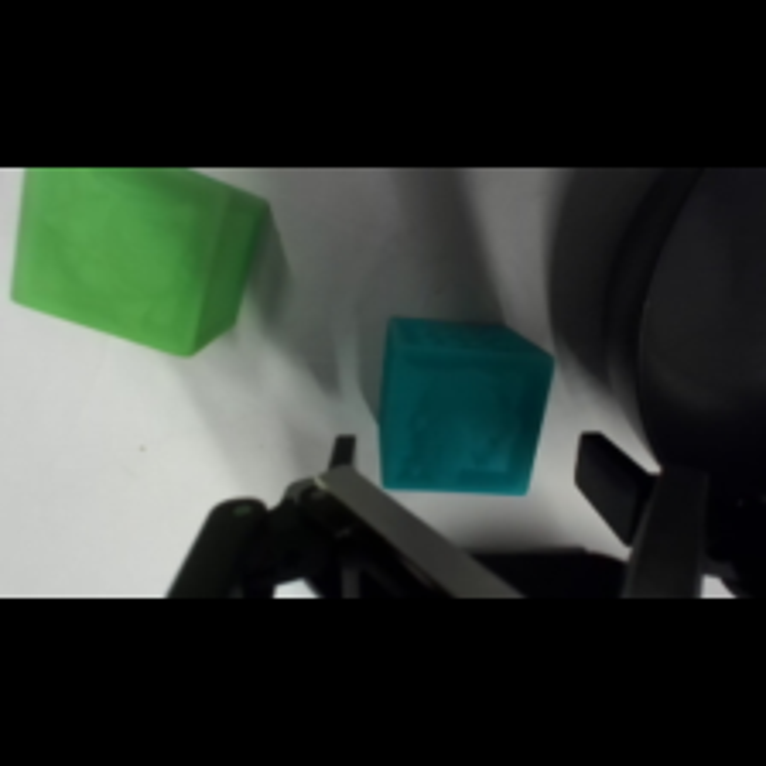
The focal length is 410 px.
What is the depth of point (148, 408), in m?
0.195
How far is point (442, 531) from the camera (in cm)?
22.0
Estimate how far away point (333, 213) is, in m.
0.172
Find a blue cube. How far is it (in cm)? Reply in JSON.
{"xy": [463, 405], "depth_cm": 14.6}
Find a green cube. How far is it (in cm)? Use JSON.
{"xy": [162, 258], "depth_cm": 12.8}
